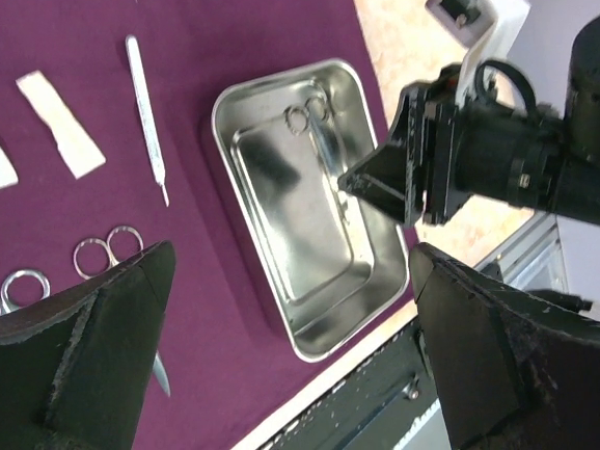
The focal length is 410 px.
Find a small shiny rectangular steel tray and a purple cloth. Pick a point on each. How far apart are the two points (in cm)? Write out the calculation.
Small shiny rectangular steel tray: pixel (290, 130), depth: about 38.5 cm
Purple cloth: pixel (250, 26), depth: about 35.8 cm
Offset across the image: about 9.5 cm
Depth offset = 38.5 - 35.8 = 2.7 cm
Distance = sqrt(offset across the image^2 + depth offset^2) = sqrt(9.5^2 + 2.7^2) = 9.9 cm
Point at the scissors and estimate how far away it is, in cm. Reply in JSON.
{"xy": [105, 242], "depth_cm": 29.1}
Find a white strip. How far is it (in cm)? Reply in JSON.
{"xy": [82, 156], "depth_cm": 28.2}
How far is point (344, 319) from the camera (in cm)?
39.0
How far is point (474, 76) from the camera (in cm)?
24.1
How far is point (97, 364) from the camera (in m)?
0.092
